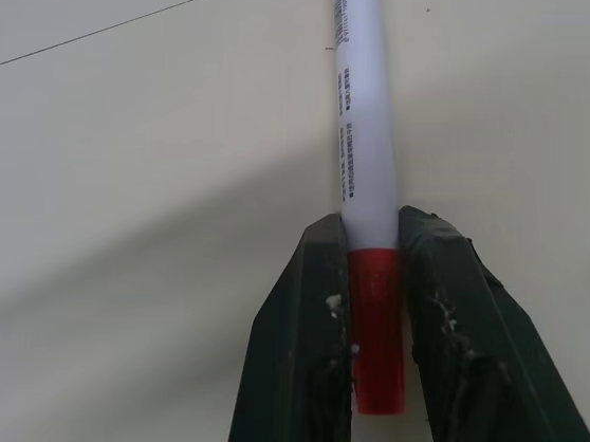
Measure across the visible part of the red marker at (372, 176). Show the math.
Actual span ≈ 1.3 cm
Edge pixels: (341, 178), (395, 176)
Span in the image = √((395 − 341)² + (178 − 176)²) = 54 px
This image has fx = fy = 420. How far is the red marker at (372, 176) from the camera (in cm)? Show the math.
Depth = focal length × actual span ÷ span in the image = 420 × 1.3 ÷ 54 = 10.1 cm
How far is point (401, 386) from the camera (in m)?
0.086
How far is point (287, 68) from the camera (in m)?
0.127
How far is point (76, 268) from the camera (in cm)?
10.7
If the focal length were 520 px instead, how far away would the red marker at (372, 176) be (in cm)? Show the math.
Depth = focal length × actual span ÷ span in the image = 520 × 1.3 ÷ 54 = 12.5 cm
